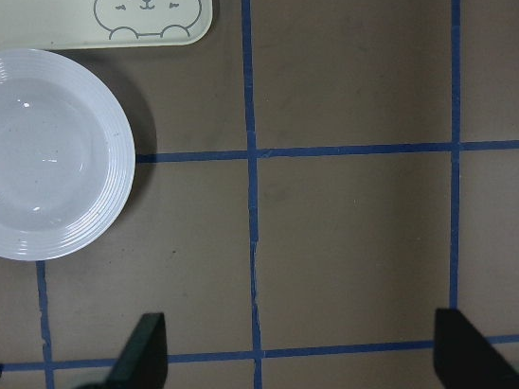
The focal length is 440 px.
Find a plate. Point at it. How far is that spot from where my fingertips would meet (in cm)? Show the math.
Where the fingertips would meet: at (296, 320), depth ≈ 16.0 cm
Plate: at (40, 153), depth ≈ 48.7 cm
Forward = object depth − fingertip depth = 48.7 − 16.0 = 32.7 cm
Right of the fingertips ≈ -26.0 cm
Down from the fingertips ≈ -6.7 cm
Straight-line distance = √(forward² + right² + down²) = √(32.7² + (-26.0)² + (-6.7)²) = 42.3 cm
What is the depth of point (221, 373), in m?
0.523
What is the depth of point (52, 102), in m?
0.475
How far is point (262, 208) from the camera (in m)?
0.508
